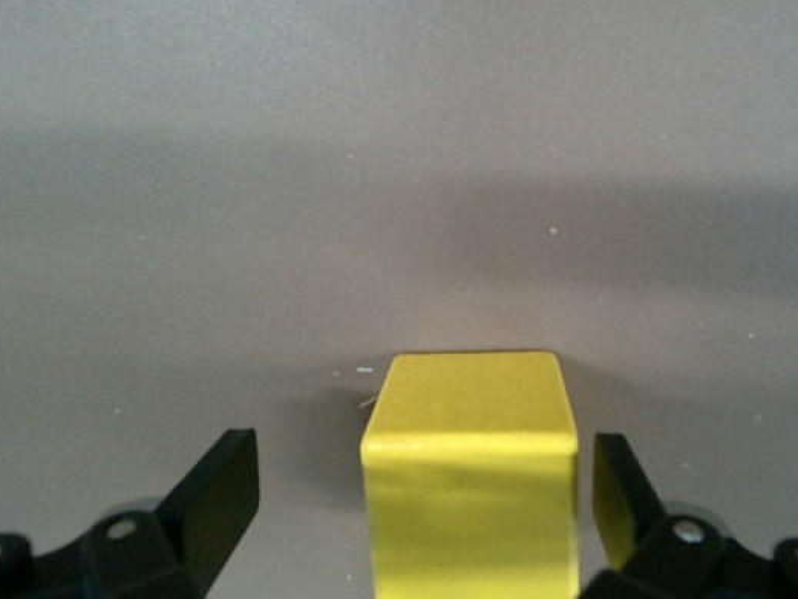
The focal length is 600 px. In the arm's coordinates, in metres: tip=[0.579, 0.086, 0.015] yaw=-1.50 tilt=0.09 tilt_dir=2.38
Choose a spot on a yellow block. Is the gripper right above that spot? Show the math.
Yellow block: at (467, 477)
Going straight down, the gripper lands at: (431, 449)
Gap right in the image ≈ 0.012 m
Gap up in the image ≈ 0.008 m, after correcting for the viewing angle (in raw pixels, the point is below the landing spot)
Image right, in the arm's axes = (cos(yaw), sin(yaw)) = (cos(-1.50), sin(-1.50)) = (0.071, -0.997)
Image up, in the arm's axes = (-sin(yaw), cos(yaw)) = (0.997, 0.071)
Move = gap right × image right + gap up × image up = 0.012 × (0.071, -0.997) + 0.008 × (0.997, 0.071) = (0.009, -0.011) m
Target = tip + move = (0.579, 0.086) + (0.009, -0.011) = (0.588, 0.075) m
Length of the move = √(0.009² + (-0.011)²) = 0.014 m
Lined up (within 0.02 m)? 0.014 < 0.02, so yes
